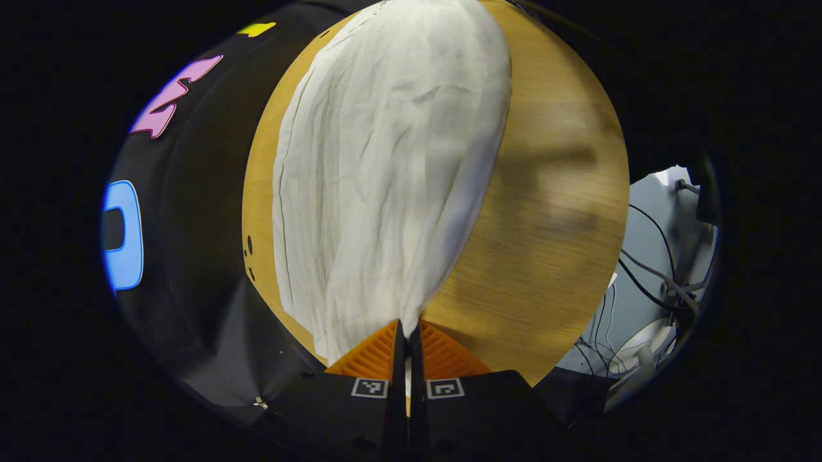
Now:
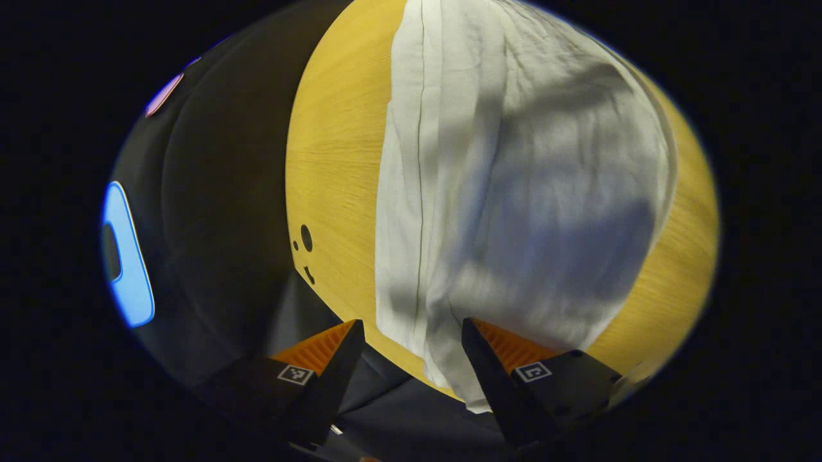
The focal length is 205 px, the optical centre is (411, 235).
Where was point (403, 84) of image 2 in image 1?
[284, 143]
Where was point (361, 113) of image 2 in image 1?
[275, 158]
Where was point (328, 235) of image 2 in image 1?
[259, 235]
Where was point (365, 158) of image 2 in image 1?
[272, 184]
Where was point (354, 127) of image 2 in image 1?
[271, 166]
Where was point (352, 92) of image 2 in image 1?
[274, 143]
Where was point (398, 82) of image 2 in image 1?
[284, 142]
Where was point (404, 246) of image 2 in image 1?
[279, 229]
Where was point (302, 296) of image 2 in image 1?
[250, 296]
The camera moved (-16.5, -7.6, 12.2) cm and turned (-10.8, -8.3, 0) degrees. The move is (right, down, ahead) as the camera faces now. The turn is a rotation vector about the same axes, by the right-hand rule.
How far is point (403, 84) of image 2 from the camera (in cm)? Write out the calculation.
Match in image 1: (284, 143)
Lens distortion: too large to triangulate
Depth ≈ 12.8 cm
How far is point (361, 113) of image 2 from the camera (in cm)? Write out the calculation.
Match in image 1: (275, 158)
Lens distortion: too large to triangulate
Depth ≈ 18.2 cm
